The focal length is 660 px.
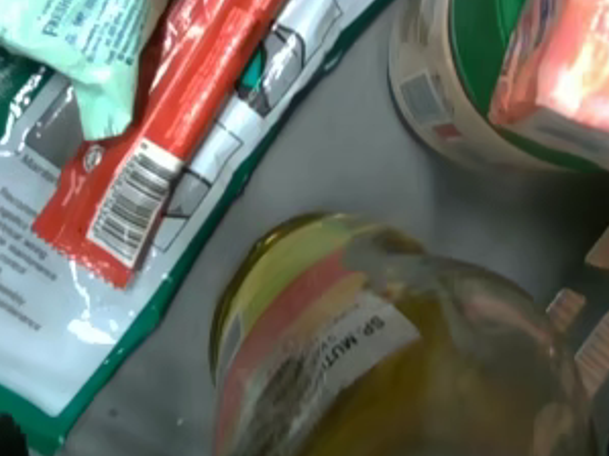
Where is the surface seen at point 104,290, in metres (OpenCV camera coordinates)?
(-0.057, 0.018, 0.191)

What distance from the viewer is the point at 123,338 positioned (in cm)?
19.5

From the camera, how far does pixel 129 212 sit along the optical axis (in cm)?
18.0

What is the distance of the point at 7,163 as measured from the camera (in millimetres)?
186

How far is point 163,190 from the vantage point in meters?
0.179

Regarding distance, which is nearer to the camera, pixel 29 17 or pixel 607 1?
pixel 607 1

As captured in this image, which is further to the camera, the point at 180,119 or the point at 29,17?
the point at 180,119

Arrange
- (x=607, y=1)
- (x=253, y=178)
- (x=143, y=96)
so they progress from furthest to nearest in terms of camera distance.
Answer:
(x=253, y=178), (x=143, y=96), (x=607, y=1)

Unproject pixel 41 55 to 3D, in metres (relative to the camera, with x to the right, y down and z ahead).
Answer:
(-0.063, -0.041, 0.160)

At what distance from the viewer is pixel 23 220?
18.9cm

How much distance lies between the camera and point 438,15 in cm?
15.1

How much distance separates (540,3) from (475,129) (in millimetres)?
49

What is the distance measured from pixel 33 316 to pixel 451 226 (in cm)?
12.8

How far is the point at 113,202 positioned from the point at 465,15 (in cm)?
10.3

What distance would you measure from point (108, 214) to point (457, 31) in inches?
4.02

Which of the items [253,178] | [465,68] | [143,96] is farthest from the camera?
[253,178]

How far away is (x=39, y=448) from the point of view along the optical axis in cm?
19.8

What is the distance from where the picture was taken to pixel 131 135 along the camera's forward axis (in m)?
0.177

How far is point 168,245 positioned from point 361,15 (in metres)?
0.087

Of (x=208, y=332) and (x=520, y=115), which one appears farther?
(x=208, y=332)

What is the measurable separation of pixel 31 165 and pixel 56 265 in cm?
2.9

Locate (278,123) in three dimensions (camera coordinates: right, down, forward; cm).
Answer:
(-0.8, -3.0, 19.2)

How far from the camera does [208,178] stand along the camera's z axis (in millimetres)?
188
